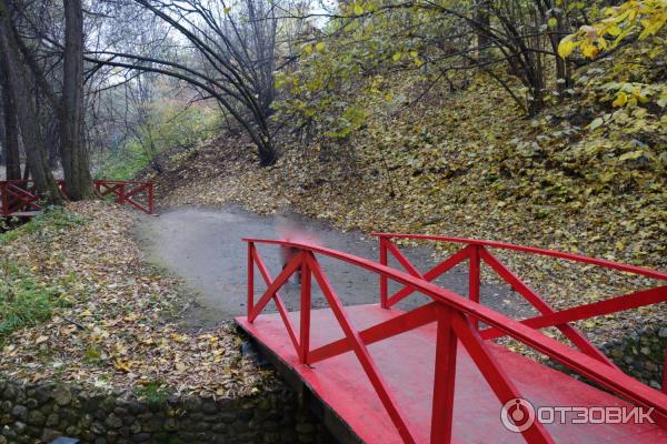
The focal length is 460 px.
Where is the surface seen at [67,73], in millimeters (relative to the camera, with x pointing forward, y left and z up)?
(13047, 7492, 4176)

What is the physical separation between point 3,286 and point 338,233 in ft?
22.7

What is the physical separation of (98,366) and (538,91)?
410 inches

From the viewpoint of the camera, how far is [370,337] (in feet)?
9.42

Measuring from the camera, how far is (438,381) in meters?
2.24

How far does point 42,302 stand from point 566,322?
626cm

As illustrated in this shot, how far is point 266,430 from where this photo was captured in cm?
474

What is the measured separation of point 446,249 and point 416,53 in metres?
4.17

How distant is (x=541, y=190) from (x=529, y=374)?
655 cm

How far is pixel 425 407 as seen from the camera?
3049mm

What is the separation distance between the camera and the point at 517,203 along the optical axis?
31.2 feet

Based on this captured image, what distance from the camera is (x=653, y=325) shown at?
5.45m

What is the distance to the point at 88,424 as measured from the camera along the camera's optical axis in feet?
15.5

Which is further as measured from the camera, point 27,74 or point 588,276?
point 27,74

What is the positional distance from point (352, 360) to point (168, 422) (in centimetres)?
214

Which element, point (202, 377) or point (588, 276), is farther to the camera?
point (588, 276)

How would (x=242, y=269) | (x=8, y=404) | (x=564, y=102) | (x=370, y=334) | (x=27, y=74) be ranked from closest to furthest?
(x=370, y=334)
(x=8, y=404)
(x=242, y=269)
(x=564, y=102)
(x=27, y=74)

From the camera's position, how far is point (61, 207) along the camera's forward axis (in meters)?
11.8

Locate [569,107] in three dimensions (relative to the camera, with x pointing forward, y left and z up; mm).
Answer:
(10078, -5135, 2501)

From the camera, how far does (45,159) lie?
43.1 feet

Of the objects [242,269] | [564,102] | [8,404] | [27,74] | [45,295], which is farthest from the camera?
[27,74]

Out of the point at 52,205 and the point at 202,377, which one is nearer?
the point at 202,377

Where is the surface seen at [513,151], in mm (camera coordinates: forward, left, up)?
(10836, -4196, 1650)
